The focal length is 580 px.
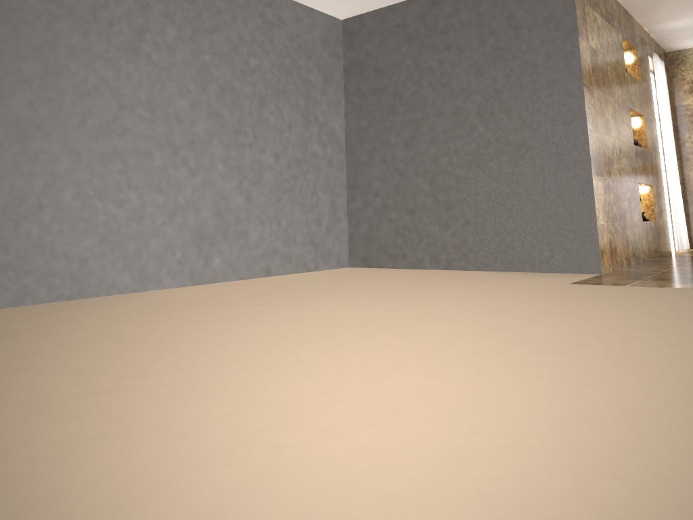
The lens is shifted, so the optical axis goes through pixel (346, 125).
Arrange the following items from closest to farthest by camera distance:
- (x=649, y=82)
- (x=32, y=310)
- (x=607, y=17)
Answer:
(x=32, y=310)
(x=607, y=17)
(x=649, y=82)

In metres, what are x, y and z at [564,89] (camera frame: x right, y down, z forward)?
(1.69, -0.28, 4.54)

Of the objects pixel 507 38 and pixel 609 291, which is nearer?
pixel 609 291

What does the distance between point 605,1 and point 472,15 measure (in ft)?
4.25

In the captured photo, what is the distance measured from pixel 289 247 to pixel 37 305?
2.14 meters

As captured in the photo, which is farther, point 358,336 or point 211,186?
point 211,186

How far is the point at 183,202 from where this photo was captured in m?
4.26

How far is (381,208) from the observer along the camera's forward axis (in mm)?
5487

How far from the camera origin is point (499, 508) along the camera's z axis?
0.83 meters

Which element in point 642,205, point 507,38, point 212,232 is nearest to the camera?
point 212,232

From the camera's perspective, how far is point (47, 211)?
3.50 meters

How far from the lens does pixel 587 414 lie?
1.22m

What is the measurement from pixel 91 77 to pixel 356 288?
2.20 meters

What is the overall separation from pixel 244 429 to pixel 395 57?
15.2 ft

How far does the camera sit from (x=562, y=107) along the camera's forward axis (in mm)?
4536

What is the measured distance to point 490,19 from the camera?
5.01 metres

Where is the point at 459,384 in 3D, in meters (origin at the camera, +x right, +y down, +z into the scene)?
(0.28, 0.65, 1.47)

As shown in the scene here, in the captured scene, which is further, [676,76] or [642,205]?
[676,76]

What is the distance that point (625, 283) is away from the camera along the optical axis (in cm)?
360

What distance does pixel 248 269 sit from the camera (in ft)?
15.3

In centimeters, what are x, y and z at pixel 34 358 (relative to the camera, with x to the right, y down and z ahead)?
(-102, 76, 192)

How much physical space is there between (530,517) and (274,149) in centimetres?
436

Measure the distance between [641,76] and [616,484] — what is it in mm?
6017
